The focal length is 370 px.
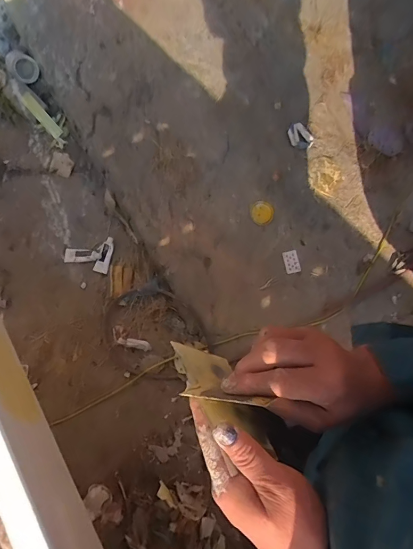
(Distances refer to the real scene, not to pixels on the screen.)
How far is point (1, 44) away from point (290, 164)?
1424 millimetres

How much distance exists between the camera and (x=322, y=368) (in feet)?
1.052

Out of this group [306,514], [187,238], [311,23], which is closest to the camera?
[306,514]

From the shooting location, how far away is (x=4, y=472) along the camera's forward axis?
416 mm

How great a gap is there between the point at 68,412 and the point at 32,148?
1151 millimetres

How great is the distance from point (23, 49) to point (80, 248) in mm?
964

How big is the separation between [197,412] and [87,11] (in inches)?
67.36

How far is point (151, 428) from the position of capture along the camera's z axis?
4.439 feet

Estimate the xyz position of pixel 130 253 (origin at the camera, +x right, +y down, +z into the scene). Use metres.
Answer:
(-0.313, -0.085, 1.519)

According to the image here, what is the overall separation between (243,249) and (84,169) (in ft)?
2.608

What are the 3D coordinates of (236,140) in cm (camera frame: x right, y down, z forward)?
(11.8, -53.3, 145.5)

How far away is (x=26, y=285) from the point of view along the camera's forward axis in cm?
149.8

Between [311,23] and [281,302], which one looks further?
[311,23]

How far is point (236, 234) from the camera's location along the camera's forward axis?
1392 millimetres

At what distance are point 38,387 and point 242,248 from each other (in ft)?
3.082

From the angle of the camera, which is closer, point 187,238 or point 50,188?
point 187,238

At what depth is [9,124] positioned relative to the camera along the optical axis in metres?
1.648

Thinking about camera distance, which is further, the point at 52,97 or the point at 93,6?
the point at 52,97

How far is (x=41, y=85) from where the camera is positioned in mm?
1680

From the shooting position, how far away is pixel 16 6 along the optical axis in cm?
146.4

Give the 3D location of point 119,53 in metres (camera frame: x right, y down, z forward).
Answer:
(-0.338, -0.859, 1.443)

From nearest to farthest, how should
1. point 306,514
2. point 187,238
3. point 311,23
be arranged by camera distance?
point 306,514, point 187,238, point 311,23

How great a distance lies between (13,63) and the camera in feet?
5.488
